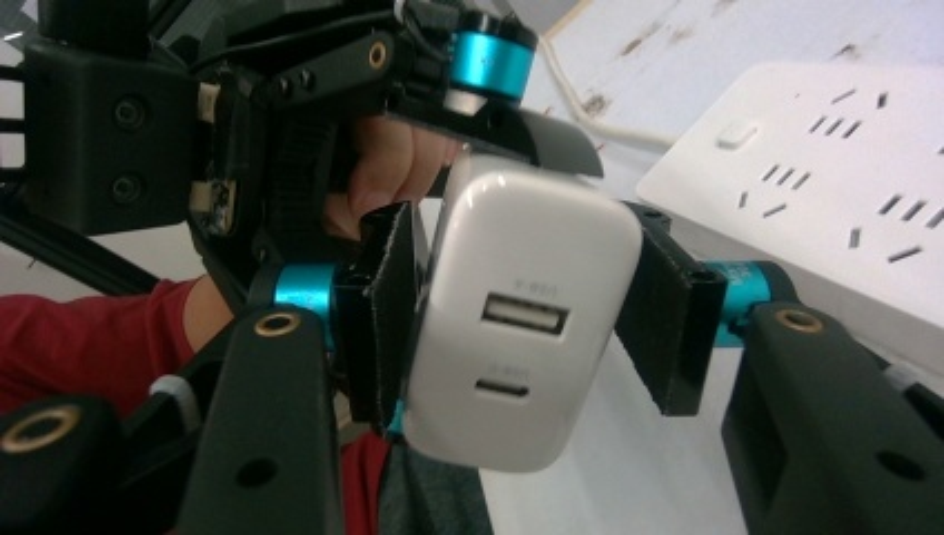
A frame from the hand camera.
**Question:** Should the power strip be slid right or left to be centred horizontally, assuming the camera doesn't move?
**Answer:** left

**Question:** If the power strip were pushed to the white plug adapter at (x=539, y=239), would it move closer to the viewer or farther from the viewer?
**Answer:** closer

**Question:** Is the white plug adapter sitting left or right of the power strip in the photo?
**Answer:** left

